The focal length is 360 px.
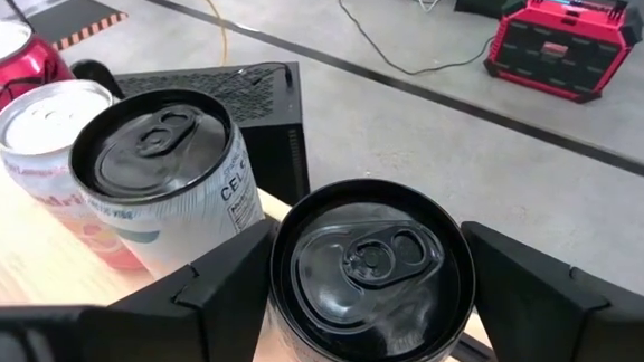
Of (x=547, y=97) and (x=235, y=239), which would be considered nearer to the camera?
(x=235, y=239)

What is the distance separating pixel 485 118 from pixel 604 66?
0.49m

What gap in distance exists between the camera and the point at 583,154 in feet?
4.74

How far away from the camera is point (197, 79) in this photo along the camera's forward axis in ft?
3.03

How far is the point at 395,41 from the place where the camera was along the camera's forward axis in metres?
2.04

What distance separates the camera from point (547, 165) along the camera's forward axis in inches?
55.70

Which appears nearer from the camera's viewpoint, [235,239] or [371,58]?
[235,239]

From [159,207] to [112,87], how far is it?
43.9 cm

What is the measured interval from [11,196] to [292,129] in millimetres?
572

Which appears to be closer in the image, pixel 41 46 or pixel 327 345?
pixel 327 345

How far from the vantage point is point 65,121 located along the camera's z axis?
0.599ft

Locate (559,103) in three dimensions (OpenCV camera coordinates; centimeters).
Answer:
(110.8, -36.2, 162.9)

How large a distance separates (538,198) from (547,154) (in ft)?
0.82

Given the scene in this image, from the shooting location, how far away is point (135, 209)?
0.375 feet

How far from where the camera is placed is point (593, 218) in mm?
1255

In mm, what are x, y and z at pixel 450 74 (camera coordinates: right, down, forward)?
(655, -546, 1817)

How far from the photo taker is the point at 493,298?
86 mm

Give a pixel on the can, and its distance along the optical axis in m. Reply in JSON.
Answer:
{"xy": [367, 274], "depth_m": 0.093}
